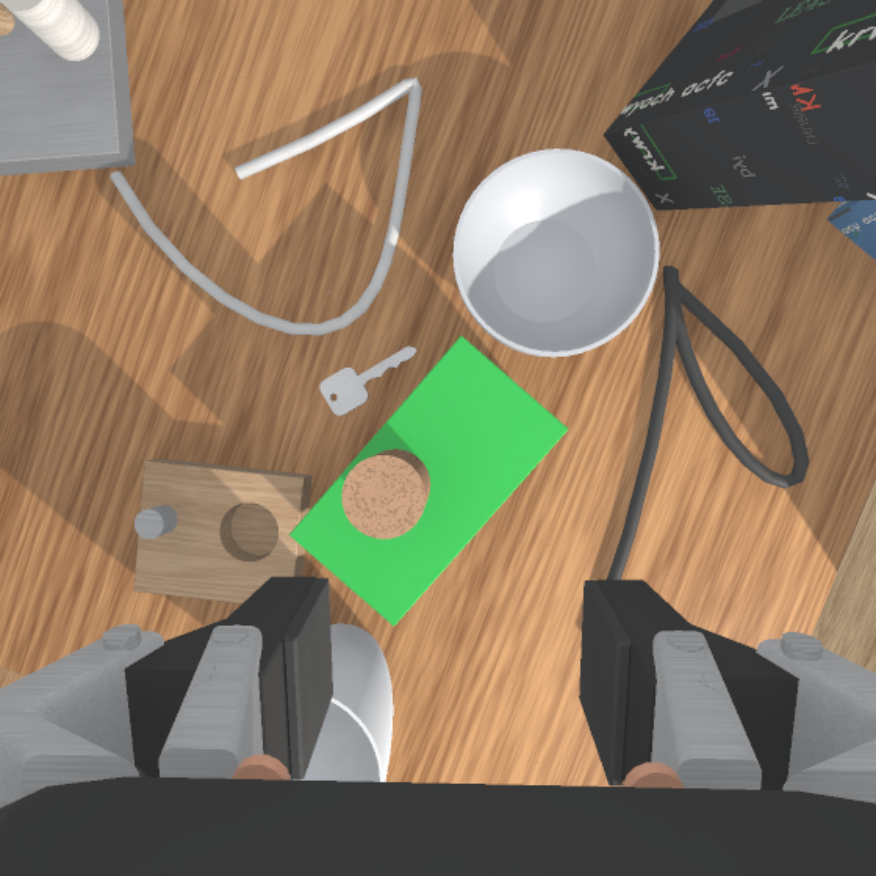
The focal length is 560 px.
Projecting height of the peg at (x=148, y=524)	0.5 inches
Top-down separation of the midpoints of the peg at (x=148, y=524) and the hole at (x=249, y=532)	1.7 inches
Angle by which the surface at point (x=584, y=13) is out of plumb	90 degrees
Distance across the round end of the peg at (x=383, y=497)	1.2 inches
